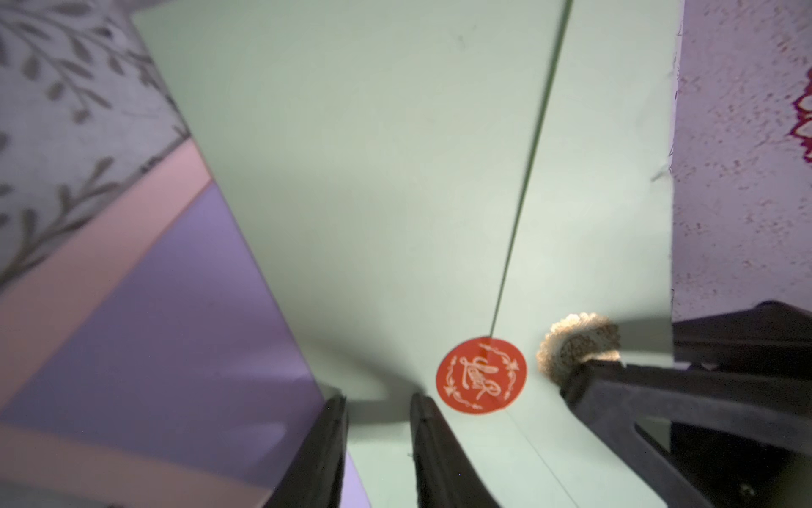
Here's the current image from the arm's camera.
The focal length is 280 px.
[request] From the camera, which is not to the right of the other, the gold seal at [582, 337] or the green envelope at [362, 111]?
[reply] The green envelope
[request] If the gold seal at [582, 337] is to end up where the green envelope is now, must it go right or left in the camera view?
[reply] Left
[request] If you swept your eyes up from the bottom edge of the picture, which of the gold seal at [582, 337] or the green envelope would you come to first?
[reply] The gold seal
